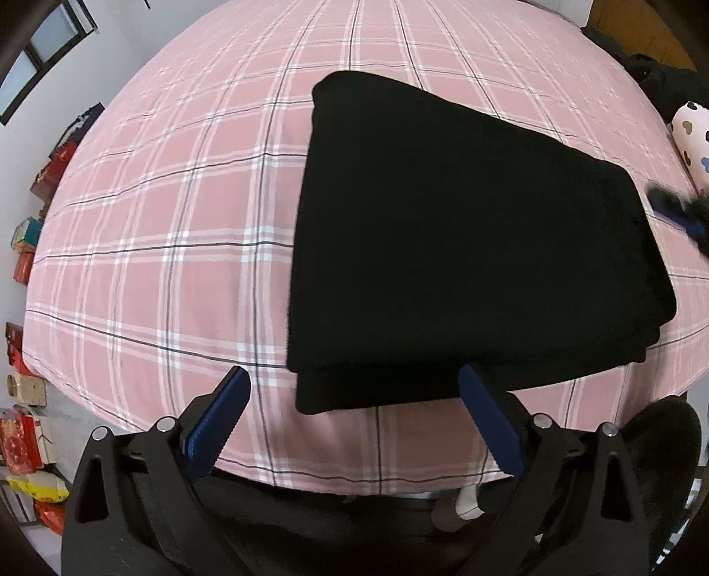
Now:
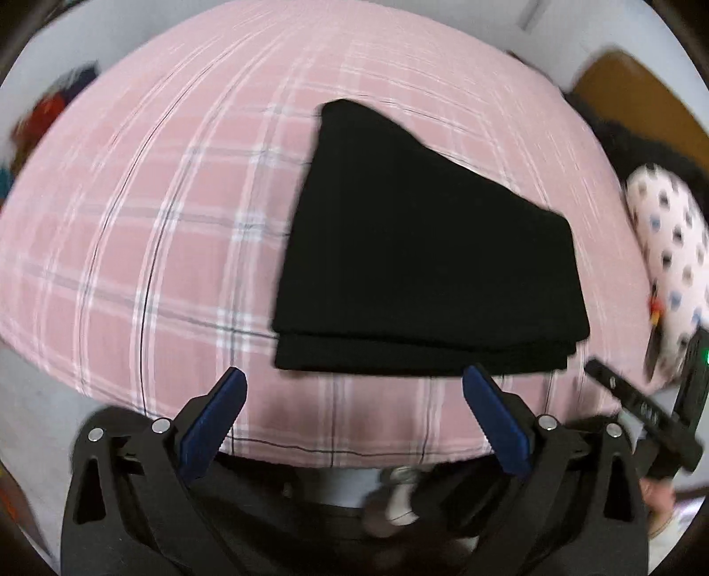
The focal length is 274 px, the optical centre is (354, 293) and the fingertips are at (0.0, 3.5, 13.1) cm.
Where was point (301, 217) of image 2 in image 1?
[302, 221]
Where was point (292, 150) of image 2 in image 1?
[295, 145]
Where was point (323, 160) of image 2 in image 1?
[320, 146]
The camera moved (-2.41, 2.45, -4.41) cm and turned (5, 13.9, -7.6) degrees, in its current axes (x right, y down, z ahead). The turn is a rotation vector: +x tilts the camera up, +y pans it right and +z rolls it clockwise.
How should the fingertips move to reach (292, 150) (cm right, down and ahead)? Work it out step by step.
Same point in image 1: (295, 145)
Lens distortion: too large to triangulate
Estimated depth ≈ 27.3 cm
Right of the camera ≈ -6.9 cm
Down from the camera ≈ -16.0 cm
From the fingertips = (right, down, depth) - fingertips = (-6.9, -16.0, 27.3) - (0.0, 3.5, 13.1) = (-6.9, -19.5, 14.2) cm
Would the fingertips close on that exact spot? no
